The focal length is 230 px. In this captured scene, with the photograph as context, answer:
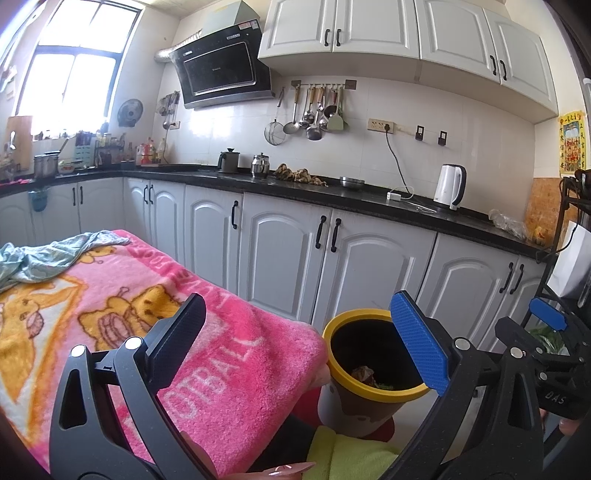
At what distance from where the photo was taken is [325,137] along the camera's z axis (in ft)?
4.293

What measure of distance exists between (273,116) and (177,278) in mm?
1325

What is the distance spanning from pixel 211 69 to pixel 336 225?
150.7cm

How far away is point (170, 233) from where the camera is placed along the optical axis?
4.046 feet

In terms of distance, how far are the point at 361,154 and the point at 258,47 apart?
0.958 metres

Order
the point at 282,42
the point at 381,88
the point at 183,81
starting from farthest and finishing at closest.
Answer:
the point at 183,81
the point at 381,88
the point at 282,42

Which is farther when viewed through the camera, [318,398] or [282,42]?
[282,42]

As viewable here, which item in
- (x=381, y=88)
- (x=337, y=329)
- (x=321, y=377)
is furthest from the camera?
(x=381, y=88)

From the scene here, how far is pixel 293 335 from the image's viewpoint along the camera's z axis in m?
0.350

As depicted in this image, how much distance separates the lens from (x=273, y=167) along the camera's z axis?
1477 mm

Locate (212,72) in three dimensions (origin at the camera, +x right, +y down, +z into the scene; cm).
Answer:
(-62.5, -122.2, 130.3)

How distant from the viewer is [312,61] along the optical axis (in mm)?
1036

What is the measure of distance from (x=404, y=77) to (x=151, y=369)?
150.2cm

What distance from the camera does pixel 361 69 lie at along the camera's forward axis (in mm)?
1028

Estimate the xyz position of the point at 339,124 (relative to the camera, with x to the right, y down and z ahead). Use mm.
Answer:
(252, -637, 1184)

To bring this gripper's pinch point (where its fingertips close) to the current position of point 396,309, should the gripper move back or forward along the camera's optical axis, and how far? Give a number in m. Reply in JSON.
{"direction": "back", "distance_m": 0.027}

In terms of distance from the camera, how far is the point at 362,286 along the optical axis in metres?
0.836

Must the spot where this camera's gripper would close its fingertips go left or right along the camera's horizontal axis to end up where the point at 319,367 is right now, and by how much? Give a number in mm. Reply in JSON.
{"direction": "right", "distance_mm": 38}

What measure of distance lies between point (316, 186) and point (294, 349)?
2.860 feet

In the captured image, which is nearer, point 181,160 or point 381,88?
point 381,88

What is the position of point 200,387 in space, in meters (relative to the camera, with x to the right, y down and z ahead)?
(-0.118, 0.190, 0.217)

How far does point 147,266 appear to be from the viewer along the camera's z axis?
0.472m

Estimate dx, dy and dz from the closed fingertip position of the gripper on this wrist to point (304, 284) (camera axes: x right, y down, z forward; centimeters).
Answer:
(4.0, 17.3, 80.7)

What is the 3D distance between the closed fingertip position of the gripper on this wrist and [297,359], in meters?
0.222

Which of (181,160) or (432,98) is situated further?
(181,160)

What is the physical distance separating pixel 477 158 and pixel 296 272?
121.8cm

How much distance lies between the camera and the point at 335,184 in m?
1.292
